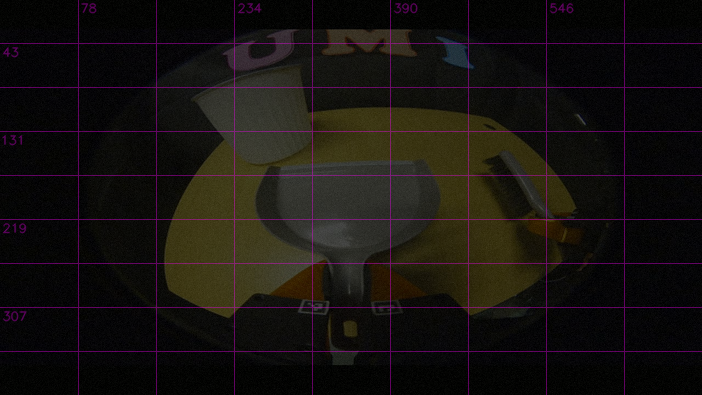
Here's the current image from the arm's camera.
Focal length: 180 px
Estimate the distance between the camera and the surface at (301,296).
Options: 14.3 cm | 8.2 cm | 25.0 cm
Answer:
8.2 cm
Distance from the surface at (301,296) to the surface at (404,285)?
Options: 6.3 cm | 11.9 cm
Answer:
6.3 cm
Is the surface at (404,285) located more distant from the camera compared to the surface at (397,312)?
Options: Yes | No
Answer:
Yes
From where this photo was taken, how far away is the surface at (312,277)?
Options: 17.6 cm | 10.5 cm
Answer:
10.5 cm
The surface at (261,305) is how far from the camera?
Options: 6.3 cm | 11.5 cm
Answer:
6.3 cm
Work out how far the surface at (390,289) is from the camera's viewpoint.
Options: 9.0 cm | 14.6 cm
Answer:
9.0 cm
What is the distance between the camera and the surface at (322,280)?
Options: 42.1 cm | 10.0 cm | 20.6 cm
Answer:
10.0 cm
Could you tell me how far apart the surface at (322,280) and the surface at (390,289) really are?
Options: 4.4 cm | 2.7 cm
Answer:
4.4 cm
